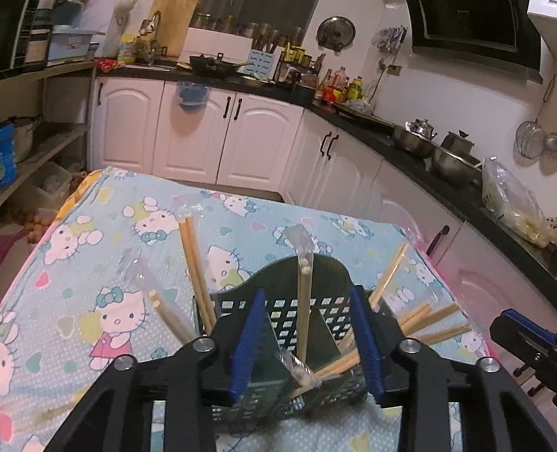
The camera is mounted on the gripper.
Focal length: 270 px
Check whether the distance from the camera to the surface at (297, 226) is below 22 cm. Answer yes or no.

No.

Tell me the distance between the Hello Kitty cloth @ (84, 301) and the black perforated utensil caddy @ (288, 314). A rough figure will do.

The vector from the Hello Kitty cloth @ (84, 301) to the black perforated utensil caddy @ (288, 314) has a length of 26 cm.

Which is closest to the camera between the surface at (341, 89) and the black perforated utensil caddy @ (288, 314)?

In the comparison between the surface at (341, 89) and the black perforated utensil caddy @ (288, 314), the closer to the camera is the black perforated utensil caddy @ (288, 314).

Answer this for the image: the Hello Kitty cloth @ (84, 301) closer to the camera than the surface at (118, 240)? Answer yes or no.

Yes.

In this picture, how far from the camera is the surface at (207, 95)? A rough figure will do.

The estimated depth of the surface at (207, 95) from the camera is 129 cm.

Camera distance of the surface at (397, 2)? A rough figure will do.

From the viewpoint of this photo, the surface at (397, 2) is 147 cm away.

